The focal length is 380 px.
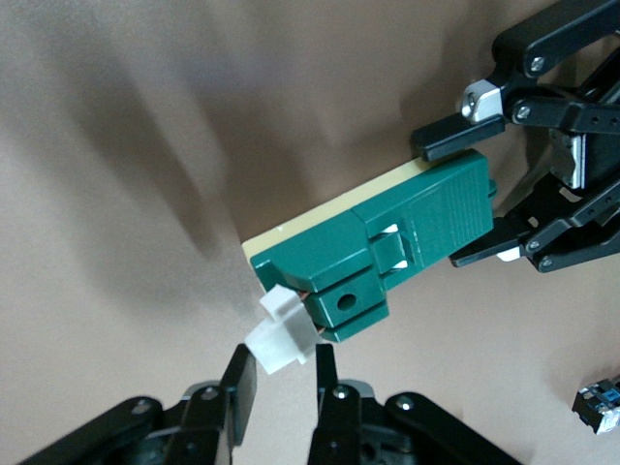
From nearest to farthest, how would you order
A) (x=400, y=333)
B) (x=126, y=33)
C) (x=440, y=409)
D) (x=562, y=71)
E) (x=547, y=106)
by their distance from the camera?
(x=440, y=409), (x=126, y=33), (x=547, y=106), (x=562, y=71), (x=400, y=333)

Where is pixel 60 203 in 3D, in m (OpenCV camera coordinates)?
(-0.099, -0.012, 0.146)

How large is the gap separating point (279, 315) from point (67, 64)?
116 millimetres

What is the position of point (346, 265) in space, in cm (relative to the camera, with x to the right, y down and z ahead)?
(1.3, 1.3, 14.8)

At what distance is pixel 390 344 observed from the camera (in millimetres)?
248

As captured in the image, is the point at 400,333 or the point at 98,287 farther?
the point at 400,333

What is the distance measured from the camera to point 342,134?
17.1 cm

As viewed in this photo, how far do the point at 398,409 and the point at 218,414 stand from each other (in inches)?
2.05

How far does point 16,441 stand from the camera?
0.190 metres

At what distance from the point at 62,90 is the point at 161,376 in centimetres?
14.5

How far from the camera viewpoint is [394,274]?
0.586 ft

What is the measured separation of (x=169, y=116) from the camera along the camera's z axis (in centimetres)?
14.5

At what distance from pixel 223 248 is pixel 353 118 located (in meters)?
0.085

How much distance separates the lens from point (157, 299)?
17.9cm

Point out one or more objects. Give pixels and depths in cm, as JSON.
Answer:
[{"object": "white lever", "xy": [280, 334], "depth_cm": 14.9}, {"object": "block", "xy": [387, 243], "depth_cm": 16.8}]

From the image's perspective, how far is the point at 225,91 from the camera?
14.7 cm

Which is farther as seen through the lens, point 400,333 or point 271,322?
point 400,333

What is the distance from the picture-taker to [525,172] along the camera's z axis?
217 millimetres
